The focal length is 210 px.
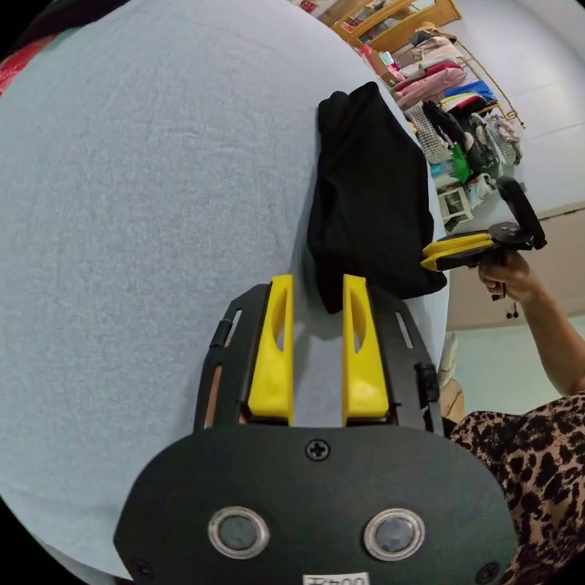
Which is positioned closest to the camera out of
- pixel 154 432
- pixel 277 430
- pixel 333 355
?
pixel 277 430

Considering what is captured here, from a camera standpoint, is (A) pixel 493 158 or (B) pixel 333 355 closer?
(B) pixel 333 355

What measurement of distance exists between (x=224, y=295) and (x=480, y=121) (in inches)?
111.96

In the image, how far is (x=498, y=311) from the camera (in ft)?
6.07

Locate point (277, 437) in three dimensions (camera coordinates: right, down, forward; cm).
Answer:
(-0.5, 3.9, 5.1)

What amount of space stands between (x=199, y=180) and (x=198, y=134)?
6.5 centimetres

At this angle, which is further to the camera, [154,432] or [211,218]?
[211,218]

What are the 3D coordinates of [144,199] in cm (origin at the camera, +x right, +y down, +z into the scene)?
(-14.4, -8.6, 16.8)

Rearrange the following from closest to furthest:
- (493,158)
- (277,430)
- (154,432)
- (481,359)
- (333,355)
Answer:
(277,430) → (154,432) → (333,355) → (493,158) → (481,359)

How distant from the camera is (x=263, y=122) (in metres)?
0.26

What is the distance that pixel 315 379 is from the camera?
0.28 metres

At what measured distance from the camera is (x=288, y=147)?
279 millimetres

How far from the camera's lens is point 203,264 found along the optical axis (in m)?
0.20

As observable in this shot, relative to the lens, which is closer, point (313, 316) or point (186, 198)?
point (186, 198)

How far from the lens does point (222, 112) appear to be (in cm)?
21.8

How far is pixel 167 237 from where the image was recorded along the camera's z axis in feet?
0.59

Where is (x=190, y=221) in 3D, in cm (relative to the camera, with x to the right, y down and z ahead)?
(-10.2, -6.9, 19.5)

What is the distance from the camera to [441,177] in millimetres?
1701

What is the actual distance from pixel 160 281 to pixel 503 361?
3.23m

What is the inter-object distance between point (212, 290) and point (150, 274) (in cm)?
6.1

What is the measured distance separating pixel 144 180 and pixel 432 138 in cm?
221.3

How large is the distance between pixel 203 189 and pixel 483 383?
3178mm

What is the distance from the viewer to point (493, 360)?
184.5cm
